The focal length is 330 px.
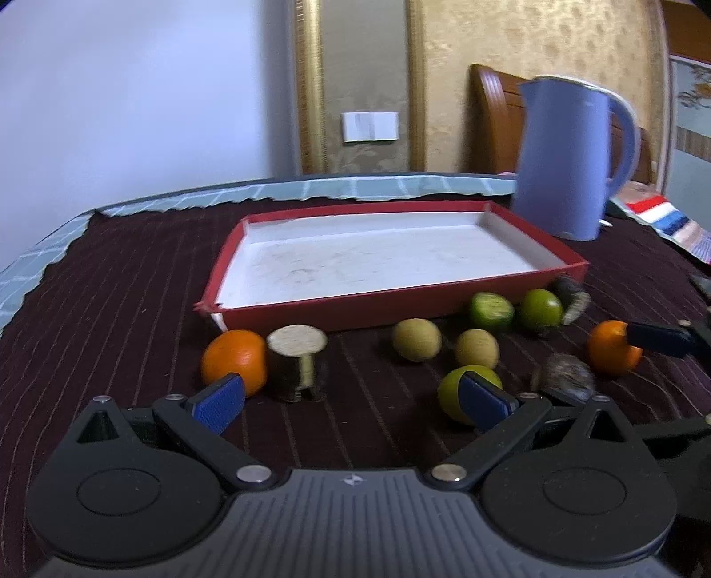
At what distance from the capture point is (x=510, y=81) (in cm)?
96.8

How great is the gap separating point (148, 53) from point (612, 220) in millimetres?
1242

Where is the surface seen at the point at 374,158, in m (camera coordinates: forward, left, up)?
(0.964, -0.068, 0.419)

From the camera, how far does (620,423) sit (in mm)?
64

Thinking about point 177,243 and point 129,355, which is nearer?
point 129,355

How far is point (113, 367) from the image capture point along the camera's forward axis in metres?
0.20

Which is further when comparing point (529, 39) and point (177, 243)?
point (529, 39)

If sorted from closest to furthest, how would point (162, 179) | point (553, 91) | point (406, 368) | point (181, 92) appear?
point (406, 368), point (553, 91), point (181, 92), point (162, 179)

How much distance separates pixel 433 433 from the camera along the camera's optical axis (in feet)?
0.53

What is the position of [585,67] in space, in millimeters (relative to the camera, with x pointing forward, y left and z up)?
(1096, -1216, 1185)

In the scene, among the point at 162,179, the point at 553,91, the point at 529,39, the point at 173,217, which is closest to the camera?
the point at 553,91

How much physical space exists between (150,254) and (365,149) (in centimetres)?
74.8

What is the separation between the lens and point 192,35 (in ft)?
2.18

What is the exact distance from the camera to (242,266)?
318mm

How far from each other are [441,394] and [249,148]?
962mm

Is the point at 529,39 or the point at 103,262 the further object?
the point at 529,39

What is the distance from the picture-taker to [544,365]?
0.17m

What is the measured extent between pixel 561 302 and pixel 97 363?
1.235 ft

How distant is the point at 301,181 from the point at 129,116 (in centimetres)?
63.8

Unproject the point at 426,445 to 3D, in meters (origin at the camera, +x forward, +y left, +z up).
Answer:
(0.155, -0.038, -0.076)

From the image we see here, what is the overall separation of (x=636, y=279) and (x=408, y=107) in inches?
33.96

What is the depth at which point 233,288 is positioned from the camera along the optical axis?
0.901ft

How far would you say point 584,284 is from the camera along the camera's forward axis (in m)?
0.29
